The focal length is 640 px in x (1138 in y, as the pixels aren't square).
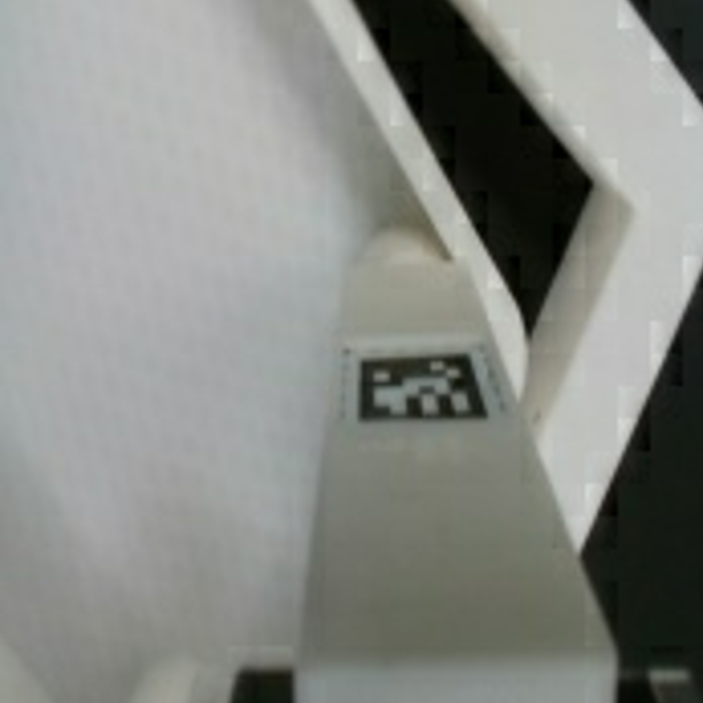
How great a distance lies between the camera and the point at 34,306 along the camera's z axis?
0.189 m

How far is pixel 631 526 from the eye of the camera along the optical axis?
200 millimetres

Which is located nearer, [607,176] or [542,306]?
[607,176]

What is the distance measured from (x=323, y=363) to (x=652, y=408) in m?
0.103

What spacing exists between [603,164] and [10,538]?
17.8cm

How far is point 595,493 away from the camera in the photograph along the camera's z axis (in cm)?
16.5

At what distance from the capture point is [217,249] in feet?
0.610

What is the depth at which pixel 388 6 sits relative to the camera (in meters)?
0.177

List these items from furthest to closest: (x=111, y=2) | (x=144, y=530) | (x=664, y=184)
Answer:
1. (x=144, y=530)
2. (x=111, y=2)
3. (x=664, y=184)

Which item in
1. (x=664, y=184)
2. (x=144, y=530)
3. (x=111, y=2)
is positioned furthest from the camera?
(x=144, y=530)

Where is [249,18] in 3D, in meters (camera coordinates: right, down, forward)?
(-0.027, -0.050, 0.177)

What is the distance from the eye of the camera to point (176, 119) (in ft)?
0.593

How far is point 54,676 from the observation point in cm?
20.6

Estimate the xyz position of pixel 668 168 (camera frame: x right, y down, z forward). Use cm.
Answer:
(7.8, -2.5, 15.5)

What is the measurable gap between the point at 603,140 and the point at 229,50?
0.099m

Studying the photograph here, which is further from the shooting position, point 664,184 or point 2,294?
point 2,294

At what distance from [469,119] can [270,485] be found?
0.085 m

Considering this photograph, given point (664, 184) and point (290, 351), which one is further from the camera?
point (290, 351)

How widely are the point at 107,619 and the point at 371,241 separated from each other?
0.343 feet

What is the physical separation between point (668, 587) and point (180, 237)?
165 mm

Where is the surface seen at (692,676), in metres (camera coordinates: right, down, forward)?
(0.115, 0.062, 0.208)

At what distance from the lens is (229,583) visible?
0.659ft

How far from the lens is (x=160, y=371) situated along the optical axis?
191 millimetres
